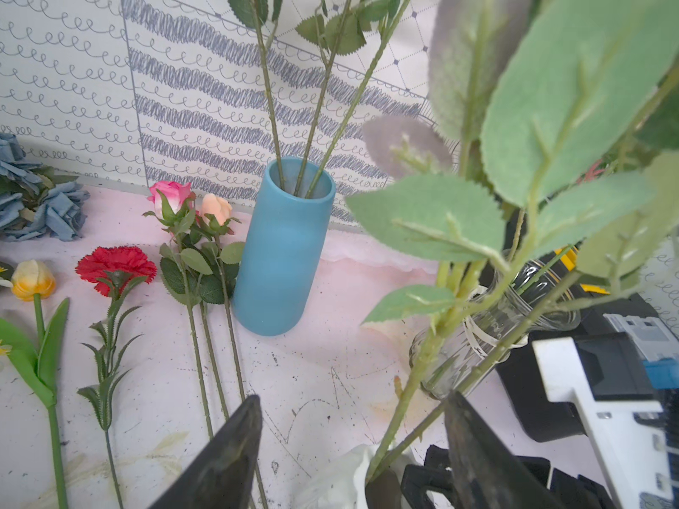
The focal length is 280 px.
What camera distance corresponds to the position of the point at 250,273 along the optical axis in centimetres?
32.9

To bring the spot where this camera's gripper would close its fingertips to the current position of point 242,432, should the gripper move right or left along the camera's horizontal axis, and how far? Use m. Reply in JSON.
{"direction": "left", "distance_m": 0.032}

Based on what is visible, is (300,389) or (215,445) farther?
(300,389)

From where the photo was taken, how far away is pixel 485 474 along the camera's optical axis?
6.8 cm

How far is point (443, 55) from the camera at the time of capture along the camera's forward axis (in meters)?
0.064

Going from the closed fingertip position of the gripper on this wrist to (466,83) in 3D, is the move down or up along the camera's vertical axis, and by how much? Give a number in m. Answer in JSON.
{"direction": "up", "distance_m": 0.085}

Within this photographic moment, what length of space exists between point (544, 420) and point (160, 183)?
0.611m

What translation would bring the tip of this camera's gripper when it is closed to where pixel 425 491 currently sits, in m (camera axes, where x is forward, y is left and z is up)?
(0.070, -0.045, -0.080)

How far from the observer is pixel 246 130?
0.462 metres

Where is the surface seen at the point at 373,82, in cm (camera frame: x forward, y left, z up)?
(43.1, -5.4, 24.8)

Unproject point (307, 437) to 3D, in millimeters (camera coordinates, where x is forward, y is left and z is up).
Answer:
(338, 36, -199)

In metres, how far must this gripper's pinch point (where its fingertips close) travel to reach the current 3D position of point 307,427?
0.290

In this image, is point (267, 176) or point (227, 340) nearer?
point (267, 176)

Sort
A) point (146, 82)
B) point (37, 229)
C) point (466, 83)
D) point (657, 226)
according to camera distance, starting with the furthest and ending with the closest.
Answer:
1. point (146, 82)
2. point (37, 229)
3. point (657, 226)
4. point (466, 83)

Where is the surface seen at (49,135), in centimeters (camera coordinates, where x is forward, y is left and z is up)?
(44.2, 42.9, 16.6)

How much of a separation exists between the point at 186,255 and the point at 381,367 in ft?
0.987

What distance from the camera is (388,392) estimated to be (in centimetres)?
40.3

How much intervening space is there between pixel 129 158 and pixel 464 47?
1.854 ft

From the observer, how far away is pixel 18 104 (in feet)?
1.345

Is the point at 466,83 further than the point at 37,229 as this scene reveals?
No

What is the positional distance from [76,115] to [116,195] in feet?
0.369

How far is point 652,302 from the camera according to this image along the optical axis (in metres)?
0.453

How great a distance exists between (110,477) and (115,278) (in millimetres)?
187

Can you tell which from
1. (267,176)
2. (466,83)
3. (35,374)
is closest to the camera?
(466,83)

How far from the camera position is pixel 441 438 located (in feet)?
1.262

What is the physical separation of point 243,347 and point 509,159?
38.0 cm

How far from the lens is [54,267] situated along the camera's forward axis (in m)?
0.368
